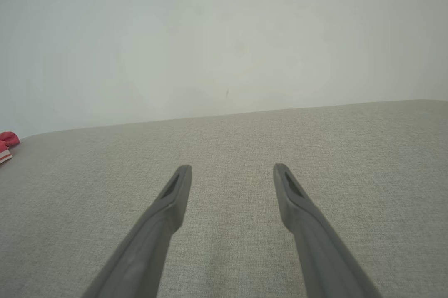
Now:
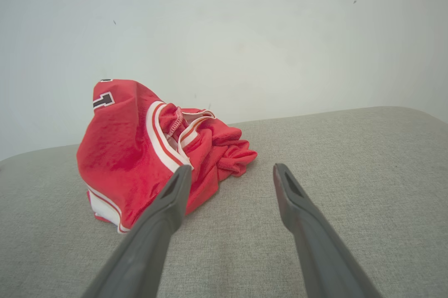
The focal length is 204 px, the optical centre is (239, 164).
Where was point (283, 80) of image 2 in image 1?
[311, 66]
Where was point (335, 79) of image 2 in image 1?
[370, 66]
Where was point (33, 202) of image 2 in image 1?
[40, 191]
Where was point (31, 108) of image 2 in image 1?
[43, 88]
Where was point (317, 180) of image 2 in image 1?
[361, 185]
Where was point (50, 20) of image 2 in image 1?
out of view
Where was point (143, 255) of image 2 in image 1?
on the gripper
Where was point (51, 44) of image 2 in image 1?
[62, 20]
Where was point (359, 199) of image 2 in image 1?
[415, 213]
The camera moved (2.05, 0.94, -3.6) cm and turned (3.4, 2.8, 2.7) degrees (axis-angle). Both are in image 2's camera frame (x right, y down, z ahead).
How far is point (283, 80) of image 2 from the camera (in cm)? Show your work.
Match in image 1: (311, 66)
Lens distortion: small
Without the rotation = (311, 66) rotated by (-3.4, -2.8, -2.7) degrees = (294, 79)
Parallax in x = 294 - 283 = 11 px
Pixels from centre = 294 - 239 = 55 px
Depth = (focal length * move right - pixels from centre * move ahead) / parallax = (204 * 2.05 - 55 * (-3.6)) / 11 = (418.2 - (-198)) / 11 = 616.2 / 11 = 56.0 cm
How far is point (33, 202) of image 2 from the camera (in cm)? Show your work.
Match in image 1: (40, 191)
Lens distortion: too large to triangulate
Depth by eye ≈ 28.6 cm
